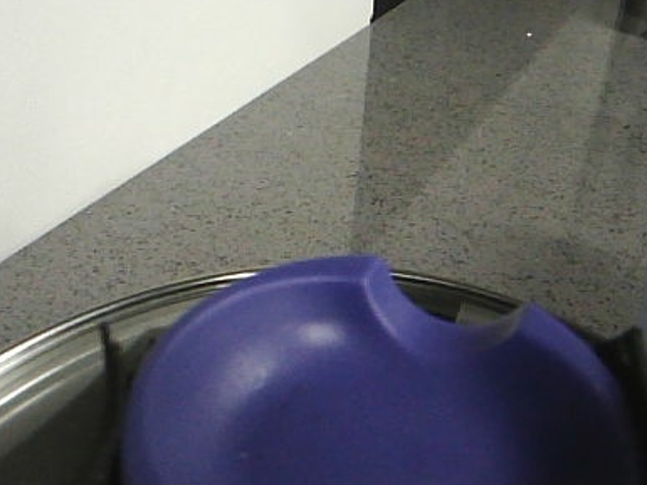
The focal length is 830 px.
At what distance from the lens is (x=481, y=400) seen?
0.095 metres

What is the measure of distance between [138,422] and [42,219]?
399mm

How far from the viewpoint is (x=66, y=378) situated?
0.210 meters

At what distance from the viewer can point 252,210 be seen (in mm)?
489

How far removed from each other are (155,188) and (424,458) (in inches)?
16.73

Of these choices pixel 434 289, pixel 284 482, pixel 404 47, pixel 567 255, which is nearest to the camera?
pixel 284 482

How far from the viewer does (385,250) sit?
18.39 inches

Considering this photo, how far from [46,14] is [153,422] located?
36.1 centimetres

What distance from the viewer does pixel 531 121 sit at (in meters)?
0.606

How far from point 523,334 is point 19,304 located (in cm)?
35.5

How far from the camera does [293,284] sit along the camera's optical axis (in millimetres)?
104

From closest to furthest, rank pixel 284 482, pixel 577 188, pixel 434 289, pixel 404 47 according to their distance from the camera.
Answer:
1. pixel 284 482
2. pixel 434 289
3. pixel 577 188
4. pixel 404 47

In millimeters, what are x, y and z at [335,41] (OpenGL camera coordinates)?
(10, 173, -699)

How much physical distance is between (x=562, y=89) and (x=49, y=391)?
54.1 cm

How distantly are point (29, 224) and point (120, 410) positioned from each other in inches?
15.34

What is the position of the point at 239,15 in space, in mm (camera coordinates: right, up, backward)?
(-57, 153, -554)

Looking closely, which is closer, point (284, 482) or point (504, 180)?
point (284, 482)

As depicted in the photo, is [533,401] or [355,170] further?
[355,170]

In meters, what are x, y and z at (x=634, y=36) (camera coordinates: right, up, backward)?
(0.298, 0.197, -0.761)

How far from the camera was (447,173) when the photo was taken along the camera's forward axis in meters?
0.540

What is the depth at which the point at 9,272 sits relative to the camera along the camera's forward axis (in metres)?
0.428

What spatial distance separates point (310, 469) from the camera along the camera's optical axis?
91 millimetres
